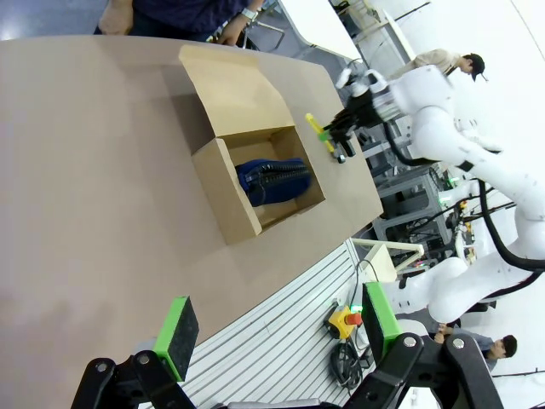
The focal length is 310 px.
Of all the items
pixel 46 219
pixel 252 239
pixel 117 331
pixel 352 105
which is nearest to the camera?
pixel 46 219

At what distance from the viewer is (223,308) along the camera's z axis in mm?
524

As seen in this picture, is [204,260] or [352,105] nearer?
[204,260]

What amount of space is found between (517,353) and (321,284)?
2.781 m

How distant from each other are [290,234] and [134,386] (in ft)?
2.012

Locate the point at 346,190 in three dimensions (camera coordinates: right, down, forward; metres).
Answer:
(0.224, -0.057, 0.931)

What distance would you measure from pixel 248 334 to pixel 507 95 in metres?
3.671

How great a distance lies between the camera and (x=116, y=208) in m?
0.434

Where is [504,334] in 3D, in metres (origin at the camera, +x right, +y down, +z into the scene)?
(2.469, 1.338, 2.438)

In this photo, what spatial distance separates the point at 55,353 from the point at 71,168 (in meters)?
0.268

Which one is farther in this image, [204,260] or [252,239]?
[252,239]

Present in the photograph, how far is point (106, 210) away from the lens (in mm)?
420

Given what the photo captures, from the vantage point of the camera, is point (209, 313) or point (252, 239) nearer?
point (209, 313)

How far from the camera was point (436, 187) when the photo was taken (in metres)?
2.363

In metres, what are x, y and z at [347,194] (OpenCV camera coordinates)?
(0.226, -0.044, 0.930)

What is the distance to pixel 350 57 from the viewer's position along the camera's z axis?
1344mm

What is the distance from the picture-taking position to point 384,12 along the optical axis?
9.705ft

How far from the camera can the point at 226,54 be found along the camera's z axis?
1.967 ft

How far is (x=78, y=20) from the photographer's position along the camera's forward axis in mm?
1213

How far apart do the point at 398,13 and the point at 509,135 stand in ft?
6.715

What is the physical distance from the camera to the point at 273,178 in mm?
565

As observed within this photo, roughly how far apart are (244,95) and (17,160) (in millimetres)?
436

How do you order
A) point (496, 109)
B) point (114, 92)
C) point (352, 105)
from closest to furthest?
1. point (114, 92)
2. point (352, 105)
3. point (496, 109)
